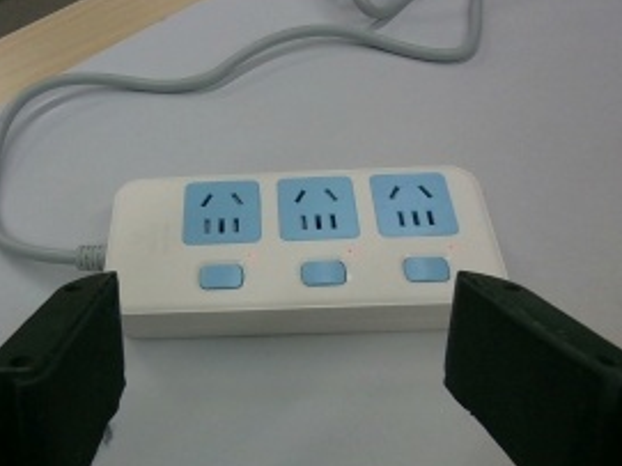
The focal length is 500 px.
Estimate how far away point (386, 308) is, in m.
0.198
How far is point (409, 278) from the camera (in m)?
0.200
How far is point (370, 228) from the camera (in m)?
0.213
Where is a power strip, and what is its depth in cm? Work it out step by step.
Pixel: (322, 251)
Edges: (108, 258), (496, 246)
Size in the image = sqrt((496 - 108)^2 + (258 - 246)^2) = 388 px
Actual size: about 16.3 cm
Depth = focal length * actual size / size in the image = 500 * 16.3 / 388 = 21.0 cm
